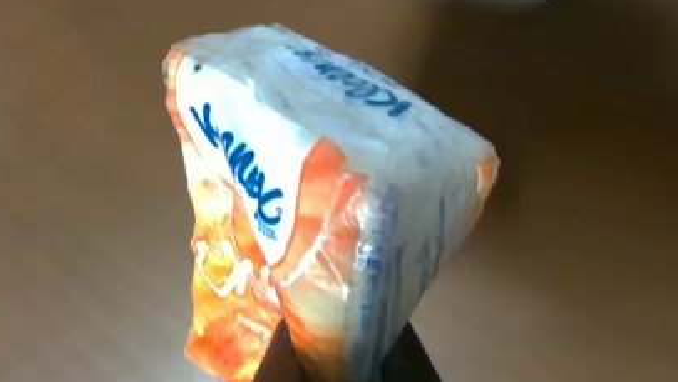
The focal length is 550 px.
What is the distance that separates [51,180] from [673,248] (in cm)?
20.6

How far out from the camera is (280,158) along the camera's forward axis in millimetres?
72

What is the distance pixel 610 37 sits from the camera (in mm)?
154

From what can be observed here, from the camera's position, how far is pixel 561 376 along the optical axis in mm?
159

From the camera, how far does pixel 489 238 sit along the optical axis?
163 millimetres

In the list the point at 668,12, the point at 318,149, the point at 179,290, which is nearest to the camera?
the point at 318,149

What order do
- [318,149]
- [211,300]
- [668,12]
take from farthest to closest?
[668,12]
[211,300]
[318,149]

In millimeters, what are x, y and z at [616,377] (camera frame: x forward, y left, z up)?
(155, -77, -52)

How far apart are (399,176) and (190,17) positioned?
0.477 feet

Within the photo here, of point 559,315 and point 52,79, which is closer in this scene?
point 559,315

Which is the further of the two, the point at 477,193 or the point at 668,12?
the point at 668,12

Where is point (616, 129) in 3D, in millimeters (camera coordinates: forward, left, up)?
(154, -78, 17)

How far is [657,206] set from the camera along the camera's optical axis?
152 mm

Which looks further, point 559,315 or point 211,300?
point 559,315

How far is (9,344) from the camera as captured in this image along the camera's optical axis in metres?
0.20

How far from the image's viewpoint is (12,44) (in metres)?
0.20

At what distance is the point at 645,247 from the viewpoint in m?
0.15

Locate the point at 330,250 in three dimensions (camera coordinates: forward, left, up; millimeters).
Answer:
(68, 1, -7)

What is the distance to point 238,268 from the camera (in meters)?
0.10

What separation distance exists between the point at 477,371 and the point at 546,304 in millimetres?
28

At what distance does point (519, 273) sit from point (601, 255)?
2.3cm

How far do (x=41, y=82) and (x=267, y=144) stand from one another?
16.6 cm

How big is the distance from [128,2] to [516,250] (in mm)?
157
